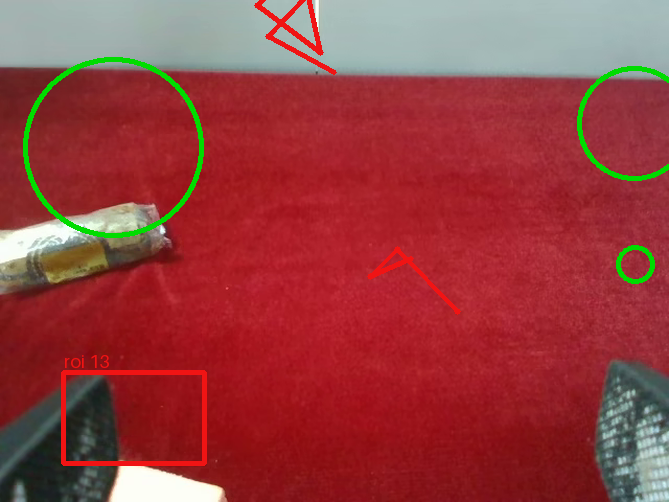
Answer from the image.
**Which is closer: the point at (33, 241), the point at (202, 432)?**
the point at (202, 432)

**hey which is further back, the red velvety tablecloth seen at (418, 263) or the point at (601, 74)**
the point at (601, 74)

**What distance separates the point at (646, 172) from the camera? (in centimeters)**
57.1 cm

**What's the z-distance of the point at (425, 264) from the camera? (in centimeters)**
48.9 cm

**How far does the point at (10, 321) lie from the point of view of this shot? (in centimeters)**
44.4 cm

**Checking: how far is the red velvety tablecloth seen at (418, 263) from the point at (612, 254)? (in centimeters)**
15.3 cm

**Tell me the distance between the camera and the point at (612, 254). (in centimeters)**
50.2 cm

